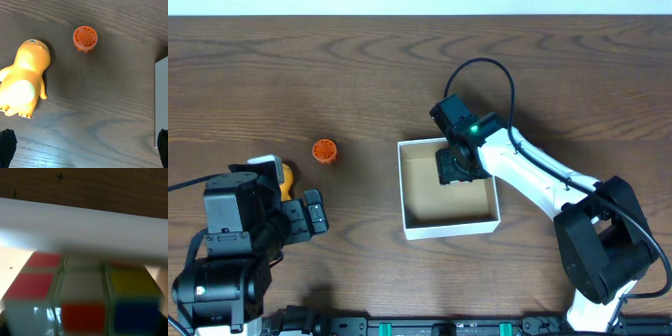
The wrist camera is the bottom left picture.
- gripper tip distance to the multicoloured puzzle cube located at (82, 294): 4.0cm
